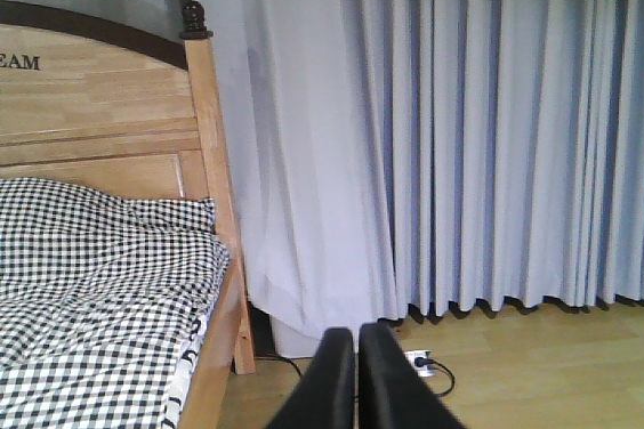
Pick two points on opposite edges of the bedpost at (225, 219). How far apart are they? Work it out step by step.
Real size ≈ 112.3 cm
Edges: (190, 1), (251, 372)
Apparent size = √((251 − 190)² + (372 − 1)²) = 376 px
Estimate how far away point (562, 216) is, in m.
2.02
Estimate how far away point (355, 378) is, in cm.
10.2
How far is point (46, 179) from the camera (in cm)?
157.9
